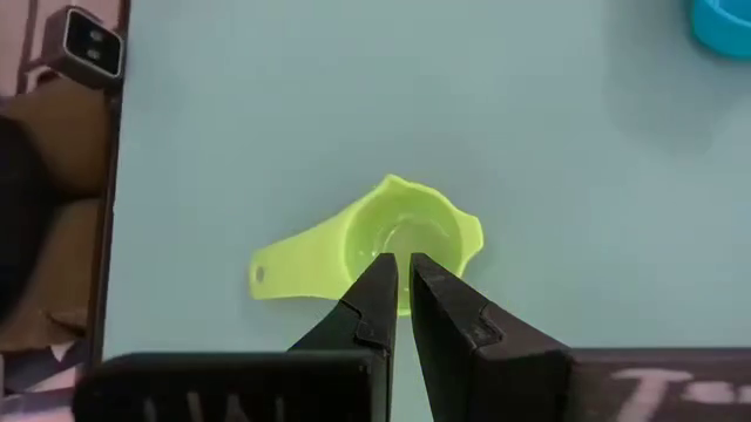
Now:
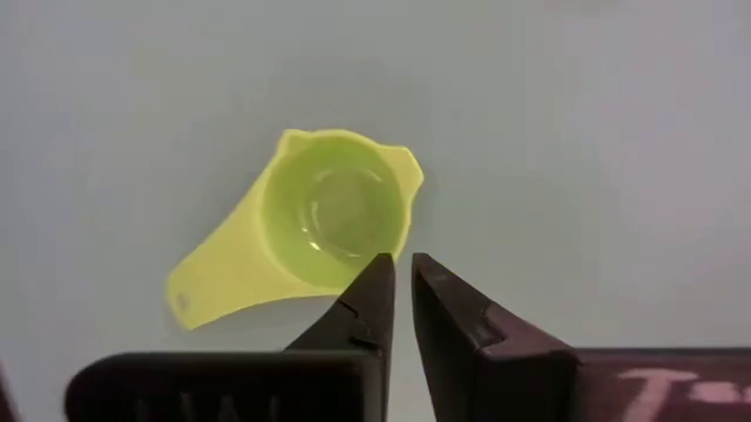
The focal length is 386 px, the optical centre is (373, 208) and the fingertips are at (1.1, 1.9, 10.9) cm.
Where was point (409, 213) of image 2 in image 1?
[463, 266]
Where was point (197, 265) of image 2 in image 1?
[281, 251]
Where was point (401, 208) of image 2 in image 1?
[459, 261]
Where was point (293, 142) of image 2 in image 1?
[392, 185]
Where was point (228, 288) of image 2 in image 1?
[298, 277]
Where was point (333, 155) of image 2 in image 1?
[418, 204]
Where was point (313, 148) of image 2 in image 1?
[405, 194]
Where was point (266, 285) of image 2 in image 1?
[329, 285]
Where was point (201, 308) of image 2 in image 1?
[271, 285]
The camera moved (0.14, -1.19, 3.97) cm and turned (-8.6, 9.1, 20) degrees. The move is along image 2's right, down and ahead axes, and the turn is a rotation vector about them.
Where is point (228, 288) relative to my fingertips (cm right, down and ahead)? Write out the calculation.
Match in image 1: (298, 277)
Lens distortion: small
With the camera's turn undone = (298, 277) rotated by (8.6, -9.1, -20) degrees = (254, 253)
Disparity in y = 253 - 288 = -35 px
Pixels from centre = 253 - 208 = 45 px
Depth = (focal length · move down - pixels from centre · move ahead) / disparity = (386 · (-1.19) - 45 · 3.97) / (-35) = (-459.34 - 178.65) / (-35) = -637.99 / (-35) = 18.2 cm
Right of the camera = (x - centre x) · depth / focal length = (228 - 373) · 18.2 / 386 = -6.8 cm
Down from the camera = (y - centre y) · depth / focal length = (288 - 208) · 18.2 / 386 = 3.8 cm
Offset = (right, down, depth) - fingertips = (-6.8, 3.8, 18.2) - (1.1, 1.9, 10.9) = (-7.9, 1.9, 7.3) cm
Between the fingers? no
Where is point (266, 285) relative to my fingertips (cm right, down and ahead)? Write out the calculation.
Match in image 1: (329, 285)
Lens distortion: small
With the camera's turn undone = (329, 285) rotated by (8.6, -9.1, -20) degrees = (288, 249)
Disparity in y = 249 - 285 = -36 px
Pixels from centre = 249 - 208 = 41 px
Depth = (focal length · move down - pixels from centre · move ahead) / disparity = (386 · (-1.19) - 41 · 3.97) / (-36) = (-459.34 - 162.77) / (-36) = -622.11 / (-36) = 17.3 cm
Right of the camera = (x - centre x) · depth / focal length = (266 - 373) · 17.3 / 386 = -4.8 cm
Down from the camera = (y - centre y) · depth / focal length = (285 - 208) · 17.3 / 386 = 3.5 cm
Offset = (right, down, depth) - fingertips = (-4.8, 3.5, 17.3) - (1.1, 1.9, 10.9) = (-5.9, 1.6, 6.4) cm
Between the fingers? no
